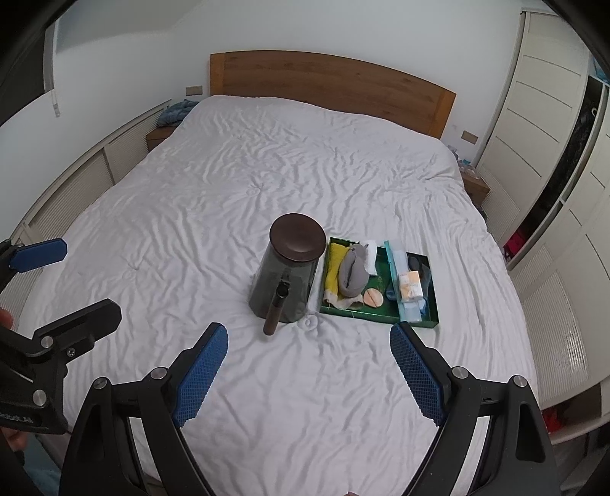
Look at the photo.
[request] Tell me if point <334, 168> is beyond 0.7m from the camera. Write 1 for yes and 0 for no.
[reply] 1
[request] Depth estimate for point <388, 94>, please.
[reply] 1.355m
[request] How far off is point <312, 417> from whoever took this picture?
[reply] 0.398m
